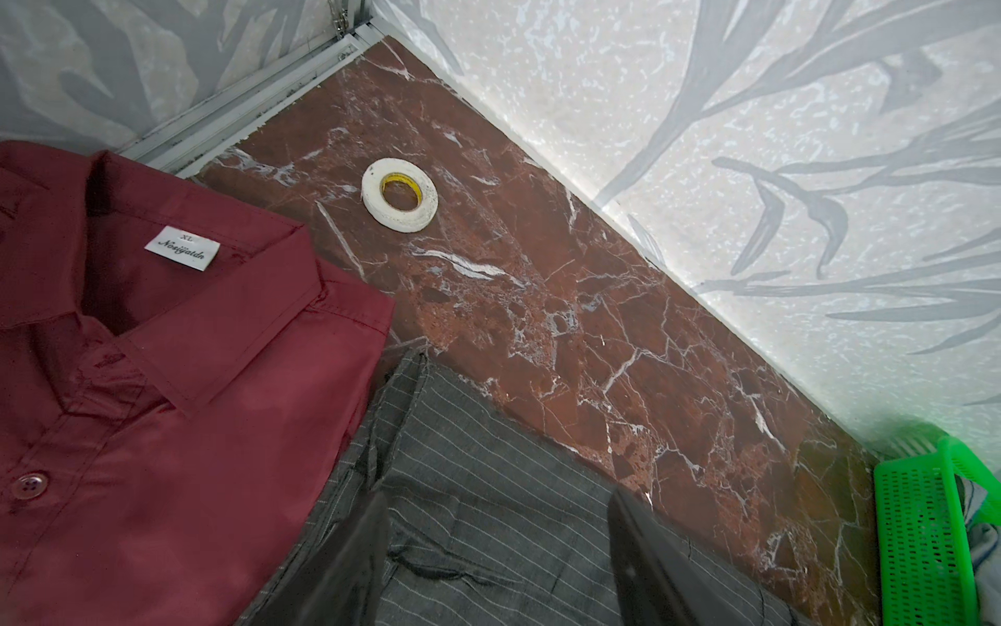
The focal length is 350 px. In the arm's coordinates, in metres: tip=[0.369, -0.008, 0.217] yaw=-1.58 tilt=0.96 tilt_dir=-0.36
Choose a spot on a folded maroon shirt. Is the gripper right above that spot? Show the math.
Folded maroon shirt: at (162, 406)
Where the gripper would land: (375, 491)
Offset right in the picture: about -0.132 m
Offset up in the picture: about 0.047 m
Picture right, in the arm's axes = (cos(yaw), sin(yaw)) = (cos(-1.58), sin(-1.58)) = (-0.009, -1.000)
Picture up, in the arm's axes = (-sin(yaw), cos(yaw)) = (1.000, -0.009)
Move = offset right * picture right + offset up * picture up = -0.132 * (-0.009, -1.000) + 0.047 * (1.000, -0.009) = (0.048, 0.132) m
Target = tip + move = (0.369, -0.008) + (0.048, 0.132) = (0.417, 0.124) m
Length of the move = sqrt(0.048^2 + 0.132^2) = 0.140 m
Lined up (within 0.02 m)? 0.140 >= 0.02, so no
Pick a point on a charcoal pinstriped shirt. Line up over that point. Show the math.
Charcoal pinstriped shirt: at (488, 488)
Where the gripper would land: (375, 491)
Offset right in the picture: about 0.085 m
Offset up in the picture: about 0.001 m
Picture right, in the arm's axes = (cos(yaw), sin(yaw)) = (cos(-1.58), sin(-1.58)) = (-0.009, -1.000)
Picture up, in the arm's axes = (-sin(yaw), cos(yaw)) = (1.000, -0.009)
Move = offset right * picture right + offset up * picture up = 0.085 * (-0.009, -1.000) + 0.001 * (1.000, -0.009) = (0.000, -0.085) m
Target = tip + move = (0.369, -0.008) + (0.000, -0.085) = (0.369, -0.093) m
Length of the move = sqrt(0.000^2 + (-0.085)^2) = 0.085 m
Lined up before the move (within 0.02 m)? 0.085 >= 0.02, so no
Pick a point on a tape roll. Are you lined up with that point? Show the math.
Tape roll: at (399, 193)
Where the gripper would land: (375, 491)
Offset right in the picture: about -0.010 m, after correcting for the viewing angle (in raw pixels, the point is right of the landing spot)
Offset up in the picture: about 0.256 m
Picture right, in the arm's axes = (cos(yaw), sin(yaw)) = (cos(-1.58), sin(-1.58)) = (-0.009, -1.000)
Picture up, in the arm's axes = (-sin(yaw), cos(yaw)) = (1.000, -0.009)
Move = offset right * picture right + offset up * picture up = -0.010 * (-0.009, -1.000) + 0.256 * (1.000, -0.009) = (0.256, 0.008) m
Target = tip + move = (0.369, -0.008) + (0.256, 0.008) = (0.625, 0.000) m
Length of the move = sqrt(0.256^2 + 0.008^2) = 0.256 m
Lined up (within 0.02 m)? 0.256 >= 0.02, so no
